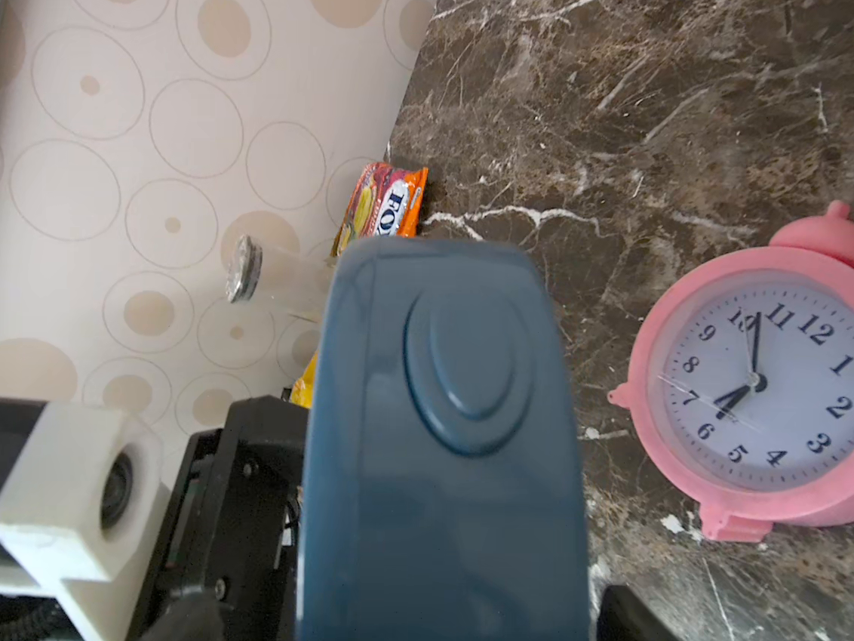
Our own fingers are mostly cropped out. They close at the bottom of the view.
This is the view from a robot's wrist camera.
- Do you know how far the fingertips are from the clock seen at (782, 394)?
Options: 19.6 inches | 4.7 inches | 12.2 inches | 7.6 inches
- 7.6 inches
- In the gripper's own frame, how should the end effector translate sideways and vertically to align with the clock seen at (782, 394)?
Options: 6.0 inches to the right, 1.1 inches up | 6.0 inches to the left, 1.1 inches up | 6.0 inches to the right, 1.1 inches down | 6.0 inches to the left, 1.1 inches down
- 6.0 inches to the right, 1.1 inches down
